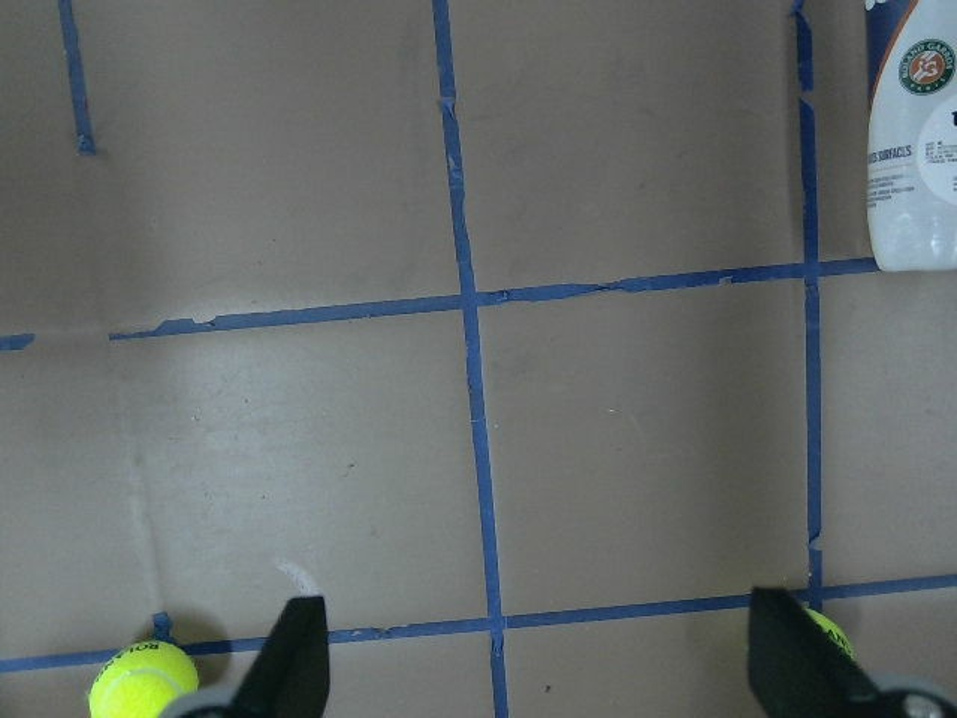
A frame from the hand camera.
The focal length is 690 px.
If the end effector should aim straight at the tennis ball located at <151, 672>, what in-plane move is needed?
(A) left by 23cm, then down by 18cm
(B) right by 23cm, then up by 18cm
(C) left by 23cm, then up by 18cm
(D) right by 23cm, then down by 18cm
Answer:
A
Distance of the tennis ball located at <151, 672> from the lens?
(A) 46cm
(B) 23cm
(C) 185cm
(D) 92cm
Answer:
A
